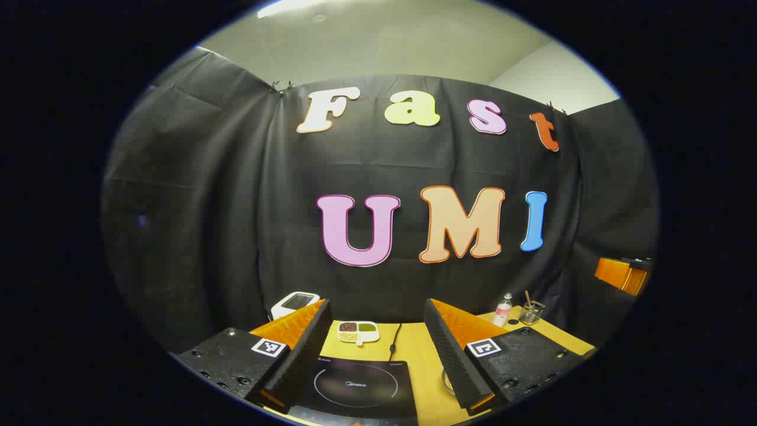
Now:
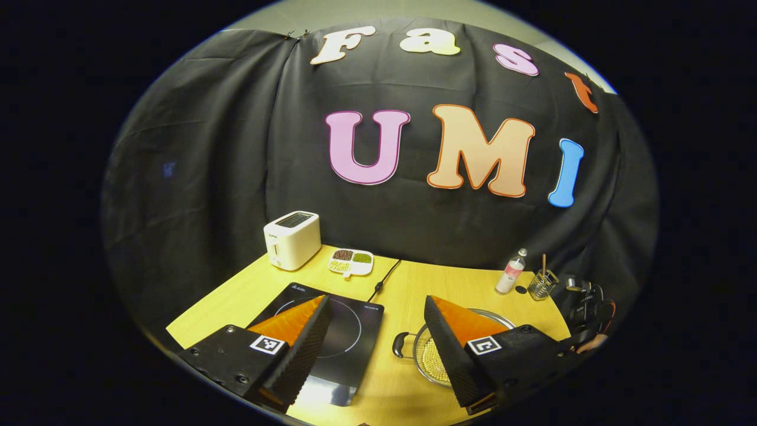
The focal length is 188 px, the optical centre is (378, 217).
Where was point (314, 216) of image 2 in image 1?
[316, 297]
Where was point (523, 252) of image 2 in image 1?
[508, 296]
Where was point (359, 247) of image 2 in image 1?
[360, 318]
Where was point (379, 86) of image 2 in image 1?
[369, 167]
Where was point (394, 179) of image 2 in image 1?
[388, 260]
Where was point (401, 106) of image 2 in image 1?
[391, 189]
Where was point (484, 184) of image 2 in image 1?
[466, 252]
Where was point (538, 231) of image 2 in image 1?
[517, 273]
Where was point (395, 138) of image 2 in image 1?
[387, 223]
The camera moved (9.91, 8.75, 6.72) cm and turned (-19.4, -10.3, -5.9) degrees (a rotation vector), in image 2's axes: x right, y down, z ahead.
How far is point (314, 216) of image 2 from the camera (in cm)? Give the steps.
In image 1: (316, 297)
Lens distortion: too large to triangulate
Estimated depth ≈ 65.4 cm
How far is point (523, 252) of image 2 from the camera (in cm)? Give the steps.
In image 1: (508, 296)
Lens distortion: too large to triangulate
Estimated depth ≈ 44.2 cm
